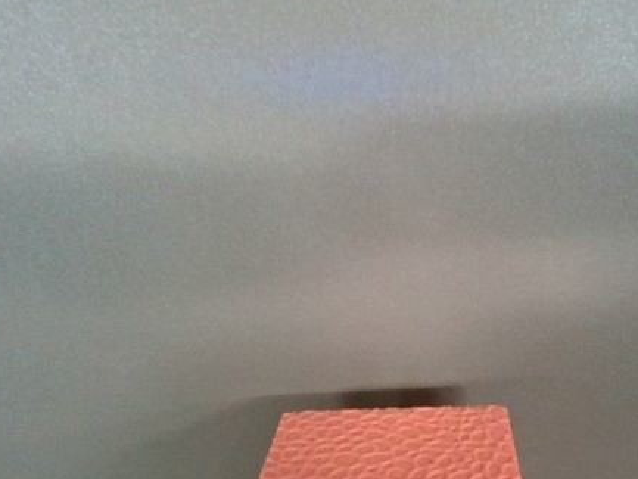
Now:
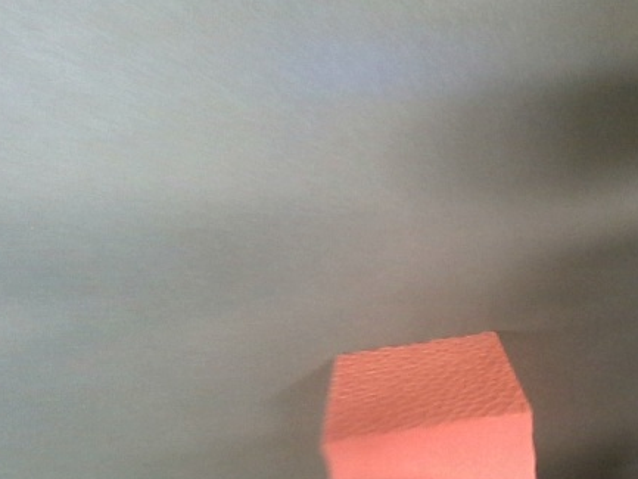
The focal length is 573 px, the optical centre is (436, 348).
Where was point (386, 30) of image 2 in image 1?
[497, 127]
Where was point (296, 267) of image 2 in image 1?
[346, 374]
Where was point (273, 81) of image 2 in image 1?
[355, 168]
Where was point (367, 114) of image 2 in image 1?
[458, 217]
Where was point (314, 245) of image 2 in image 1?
[371, 352]
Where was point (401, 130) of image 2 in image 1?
[494, 239]
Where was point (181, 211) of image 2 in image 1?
[220, 299]
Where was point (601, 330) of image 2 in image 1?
out of view
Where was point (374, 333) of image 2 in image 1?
hidden
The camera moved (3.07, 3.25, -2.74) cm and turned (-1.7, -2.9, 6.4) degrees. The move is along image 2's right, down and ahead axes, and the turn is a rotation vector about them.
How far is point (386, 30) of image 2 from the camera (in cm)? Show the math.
Match in image 1: (497, 127)
Lens distortion: small
With the camera's turn undone = (497, 127) rotated by (1.7, 2.9, -6.4) degrees = (501, 99)
Parallax in x = 501 − 386 = 115 px
Pixels from centre = 501 − 436 = 65 px
Depth = (focal length × move right − pixels from centre × move ahead) ÷ parallax = (573 × 3.07 − 65 × (-2.74)) ÷ 115 = (1759.11 − (-178.1)) ÷ 115 = 1937.21 ÷ 115 = 16.8 cm
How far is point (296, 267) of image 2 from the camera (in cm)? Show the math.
Match in image 1: (346, 374)
Lens distortion: small
With the camera's turn undone = (346, 374) rotated by (1.7, 2.9, -6.4) degrees = (378, 365)
Parallax in y = 365 − 267 = 98 px
Pixels from centre = 365 − 348 = 17 px
Depth = (focal length × move down − pixels from centre × move ahead) ÷ parallax = (573 × 3.25 − 17 × (-2.74)) ÷ 98 = (1862.25 − (-46.58)) ÷ 98 = 1908.83 ÷ 98 = 19.5 cm
